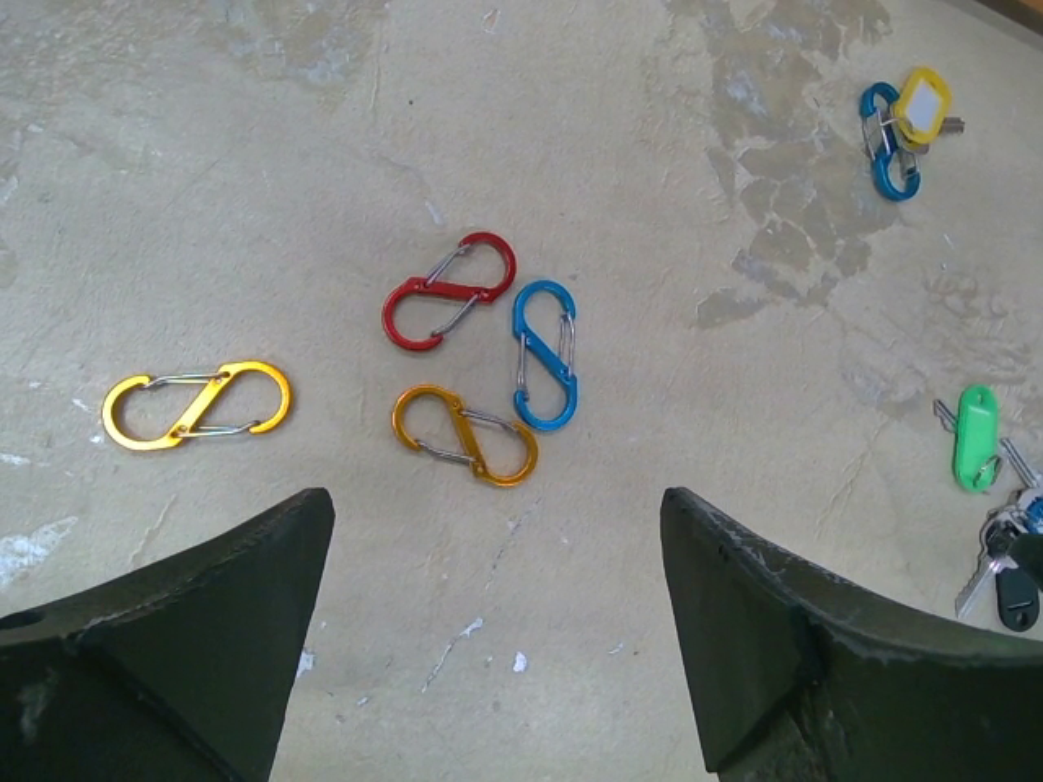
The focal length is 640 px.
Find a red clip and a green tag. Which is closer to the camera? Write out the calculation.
Red clip: pixel (418, 285), depth ≈ 20.6 cm
Green tag: pixel (975, 463), depth ≈ 28.1 cm
Depths: 20.6 < 28.1
Answer: red clip
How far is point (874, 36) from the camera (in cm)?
27.5
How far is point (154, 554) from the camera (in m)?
0.185
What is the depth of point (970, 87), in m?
0.292
